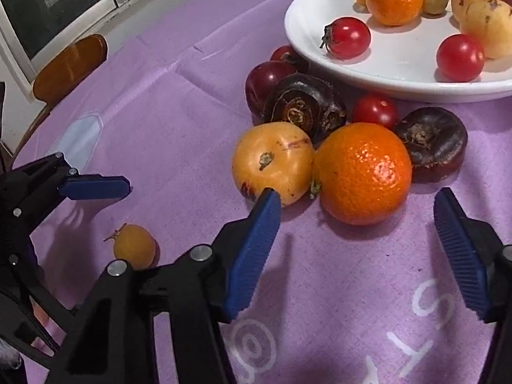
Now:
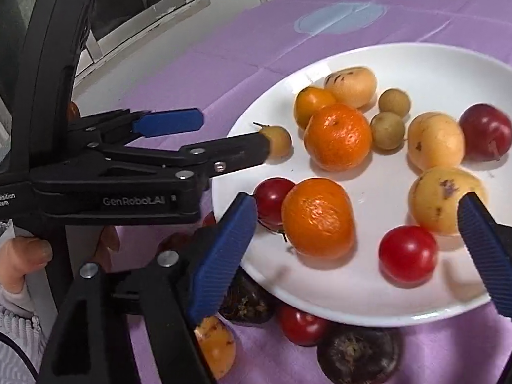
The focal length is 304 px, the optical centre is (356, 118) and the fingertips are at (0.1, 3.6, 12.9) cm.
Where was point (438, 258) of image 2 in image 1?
[484, 65]
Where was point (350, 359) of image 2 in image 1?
[423, 142]
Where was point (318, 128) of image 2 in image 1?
out of view
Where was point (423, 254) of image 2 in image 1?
[475, 53]
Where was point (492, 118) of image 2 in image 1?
out of view
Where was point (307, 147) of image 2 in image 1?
[368, 8]
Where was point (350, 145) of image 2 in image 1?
out of view
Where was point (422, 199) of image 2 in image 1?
[472, 14]
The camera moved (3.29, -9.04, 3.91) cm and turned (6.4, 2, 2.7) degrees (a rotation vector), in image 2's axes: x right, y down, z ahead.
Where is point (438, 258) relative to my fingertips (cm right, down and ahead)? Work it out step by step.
Same point in image 1: (484, 65)
Lens distortion: too large to triangulate
Depth by eye ≈ 15.7 cm
Right of the camera ≈ 4.7 cm
Down from the camera ≈ 8.1 cm
Offset = (right, down, depth) − fingertips = (4.7, 8.1, 15.7) − (0.1, 3.6, 12.9) = (4.6, 4.5, 2.8) cm
Would the fingertips close on that exact spot? no
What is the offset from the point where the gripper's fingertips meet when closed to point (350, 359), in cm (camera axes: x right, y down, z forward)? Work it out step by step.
Same point in image 1: (423, 142)
Lens distortion: too large to triangulate
Depth by eye ≈ 11.0 cm
Right of the camera ≈ -0.3 cm
Down from the camera ≈ 11.4 cm
Offset = (right, down, depth) − fingertips = (-0.3, 11.4, 11.0) − (0.1, 3.6, 12.9) = (-0.4, 7.8, -1.9) cm
Would the fingertips close on that exact spot? no
